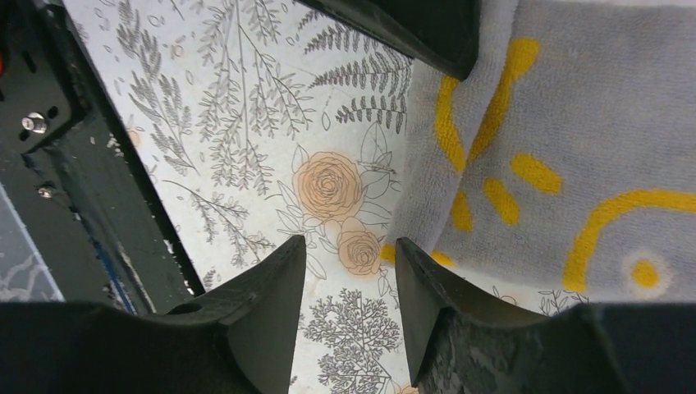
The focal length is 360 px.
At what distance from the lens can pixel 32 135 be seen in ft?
0.803

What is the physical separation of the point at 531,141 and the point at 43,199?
325 mm

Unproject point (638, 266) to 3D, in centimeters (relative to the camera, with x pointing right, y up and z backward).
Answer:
(12.3, -2.8, -15.1)

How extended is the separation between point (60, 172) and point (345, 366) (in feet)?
0.795

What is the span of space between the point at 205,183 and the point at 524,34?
189mm

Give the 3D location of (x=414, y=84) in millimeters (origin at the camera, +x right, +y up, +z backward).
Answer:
(29, 54, -164)

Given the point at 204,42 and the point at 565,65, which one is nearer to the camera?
the point at 565,65

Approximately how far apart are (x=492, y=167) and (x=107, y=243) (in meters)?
0.264

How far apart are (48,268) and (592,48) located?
379mm

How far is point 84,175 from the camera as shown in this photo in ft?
0.819

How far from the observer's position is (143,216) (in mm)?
242

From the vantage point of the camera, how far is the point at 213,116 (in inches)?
8.32

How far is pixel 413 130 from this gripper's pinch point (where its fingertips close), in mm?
59

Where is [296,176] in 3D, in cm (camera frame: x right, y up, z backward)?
(-3.1, 1.4, -20.4)

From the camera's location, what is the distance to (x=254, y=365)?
2.86 inches

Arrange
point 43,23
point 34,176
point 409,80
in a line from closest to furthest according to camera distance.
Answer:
1. point 409,80
2. point 43,23
3. point 34,176

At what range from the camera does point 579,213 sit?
15.4 cm

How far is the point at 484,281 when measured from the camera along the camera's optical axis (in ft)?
0.590

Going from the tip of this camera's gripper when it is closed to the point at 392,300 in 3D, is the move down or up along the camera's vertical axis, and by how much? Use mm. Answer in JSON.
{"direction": "down", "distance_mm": 39}

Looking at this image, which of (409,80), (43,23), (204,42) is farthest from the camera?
(43,23)

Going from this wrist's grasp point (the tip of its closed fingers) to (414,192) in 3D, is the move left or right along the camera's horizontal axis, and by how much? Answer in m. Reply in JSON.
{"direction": "right", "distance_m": 0.029}

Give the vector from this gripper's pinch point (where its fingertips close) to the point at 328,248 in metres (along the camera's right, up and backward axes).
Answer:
(-0.012, -0.010, -0.058)

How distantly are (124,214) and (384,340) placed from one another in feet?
0.642

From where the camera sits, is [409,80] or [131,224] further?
[131,224]

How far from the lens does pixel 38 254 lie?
278 millimetres

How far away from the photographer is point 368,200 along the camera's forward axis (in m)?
0.194

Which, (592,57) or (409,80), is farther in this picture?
(409,80)
